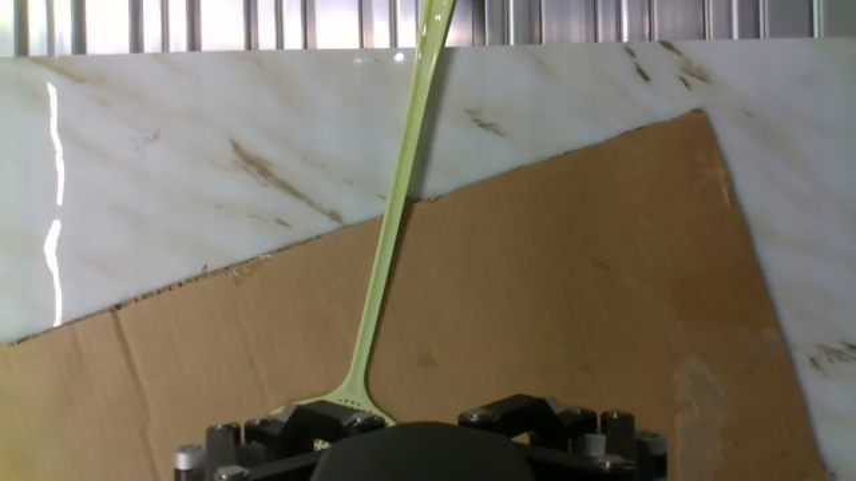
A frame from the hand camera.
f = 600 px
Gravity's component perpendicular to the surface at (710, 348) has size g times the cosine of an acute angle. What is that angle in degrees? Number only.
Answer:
1
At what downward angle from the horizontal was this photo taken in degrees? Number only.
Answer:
89
